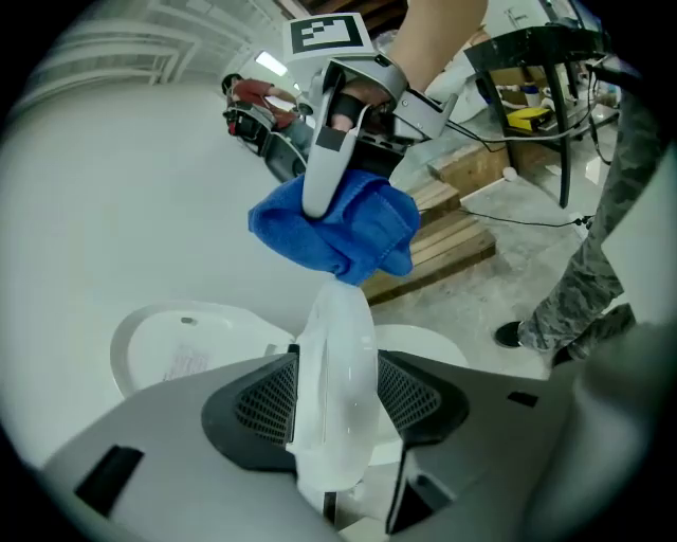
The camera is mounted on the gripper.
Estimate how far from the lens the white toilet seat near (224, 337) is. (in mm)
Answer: Depth: 435 millimetres.
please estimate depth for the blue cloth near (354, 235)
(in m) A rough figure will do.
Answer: The depth is 0.14 metres.
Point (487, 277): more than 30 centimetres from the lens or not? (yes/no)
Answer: Yes.
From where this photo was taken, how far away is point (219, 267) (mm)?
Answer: 602 millimetres.
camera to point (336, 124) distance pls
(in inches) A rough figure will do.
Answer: The depth is 4 inches.
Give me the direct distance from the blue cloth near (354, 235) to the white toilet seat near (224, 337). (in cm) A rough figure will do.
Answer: Approximately 54 centimetres.
